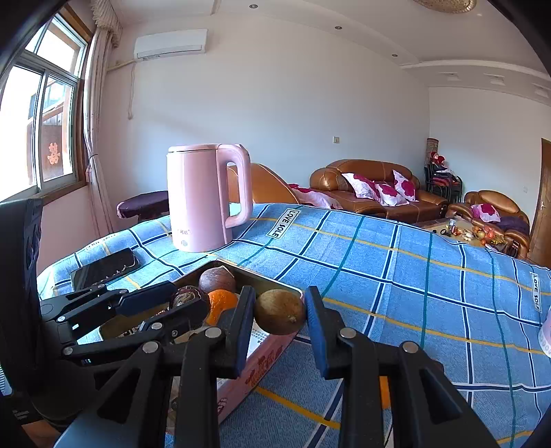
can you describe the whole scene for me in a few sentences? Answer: a black gripper is reaching over a table covered with a blue plaid cloth, with a round brown item between its fingers. a container of round, fruit-like items and a pink pitcher are on the table. behind it is a bright room with brown sofas, pink patterned cushions and a window on the left.
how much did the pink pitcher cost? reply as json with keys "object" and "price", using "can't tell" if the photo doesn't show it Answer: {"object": "pink pitcher", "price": "can't tell"}
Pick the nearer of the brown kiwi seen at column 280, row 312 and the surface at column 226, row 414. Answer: the brown kiwi seen at column 280, row 312
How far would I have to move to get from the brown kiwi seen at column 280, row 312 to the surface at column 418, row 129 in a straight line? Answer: 446 cm
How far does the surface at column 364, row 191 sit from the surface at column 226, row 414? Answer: 229 cm
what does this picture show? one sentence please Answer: it shows a black gripper with a round brown item at its fingertips, above a plaid-covered table in a living room.
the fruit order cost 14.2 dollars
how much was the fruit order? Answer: 14.2 dollars
